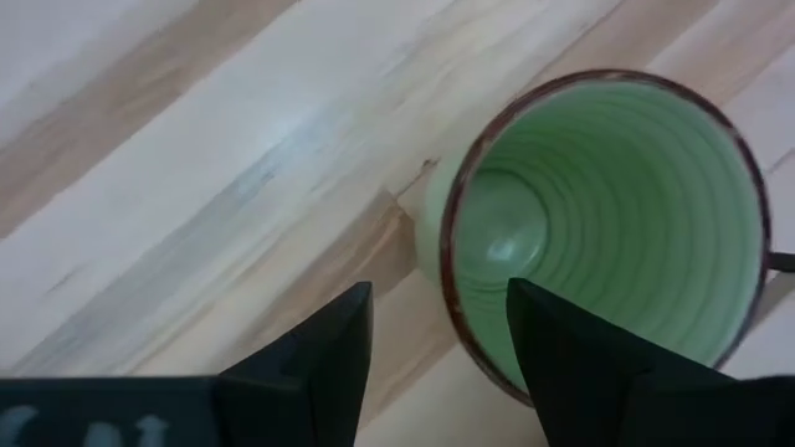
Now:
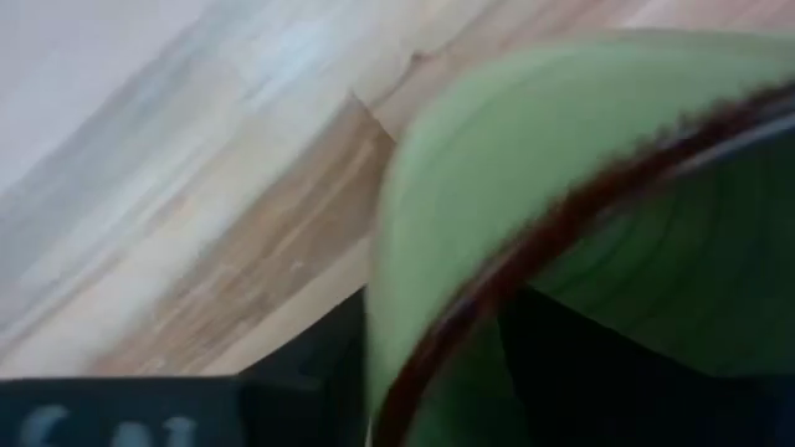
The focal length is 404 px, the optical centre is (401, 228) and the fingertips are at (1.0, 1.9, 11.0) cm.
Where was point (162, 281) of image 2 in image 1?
[242, 325]
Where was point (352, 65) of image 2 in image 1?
[383, 168]
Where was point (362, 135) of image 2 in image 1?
[390, 215]
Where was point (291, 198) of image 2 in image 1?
[339, 260]
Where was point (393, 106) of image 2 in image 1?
[410, 196]
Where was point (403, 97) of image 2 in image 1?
[416, 189]
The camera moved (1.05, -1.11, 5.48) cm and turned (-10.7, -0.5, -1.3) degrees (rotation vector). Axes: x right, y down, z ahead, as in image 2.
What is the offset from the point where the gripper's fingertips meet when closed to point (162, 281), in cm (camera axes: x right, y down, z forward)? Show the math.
Same point in image 1: (242, 325)
Lens distortion: small
Without the rotation = (242, 325) rotated by (10.7, 0.5, 1.3) degrees = (249, 244)
Parallax in x = 249 - 162 = 87 px
Pixels from centre = 249 - 401 = -152 px
Depth = (focal length * move right - pixels from centre * move ahead) / parallax = (404 * 1.05 - (-152) * 5.48) / 87 = (424.2 - (-832.96)) / 87 = 1257.16 / 87 = 14.5 cm
Right of the camera = (x - centre x) * depth / focal length = (162 - 401) * 14.5 / 404 = -8.6 cm
Down from the camera = (y - centre y) * depth / focal length = (281 - 228) * 14.5 / 404 = 1.9 cm
Offset = (right, down, depth) - fingertips = (-8.6, 1.9, 14.5) - (1.0, 1.9, 11.0) = (-9.6, 0.0, 3.5) cm
Would closing now pinch that exact spot? no
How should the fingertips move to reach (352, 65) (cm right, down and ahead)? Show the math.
Same point in image 1: (383, 168)
Lens distortion: small
Without the rotation = (383, 168) rotated by (10.7, 0.5, 1.3) degrees = (388, 87)
Parallax in x = 388 - 352 = 36 px
Pixels from centre = 388 - 401 = -13 px
Depth = (focal length * move right - pixels from centre * move ahead) / parallax = (404 * 1.05 - (-13) * 5.48) / 36 = (424.2 - (-71.24)) / 36 = 495.44 / 36 = 13.8 cm
Right of the camera = (x - centre x) * depth / focal length = (352 - 401) * 13.8 / 404 = -1.7 cm
Down from the camera = (y - centre y) * depth / focal length = (65 - 228) * 13.8 / 404 = -5.6 cm
Offset = (right, down, depth) - fingertips = (-1.7, -5.6, 13.8) - (1.0, 1.9, 11.0) = (-2.7, -7.5, 2.8) cm
Would closing now pinch that exact spot? no
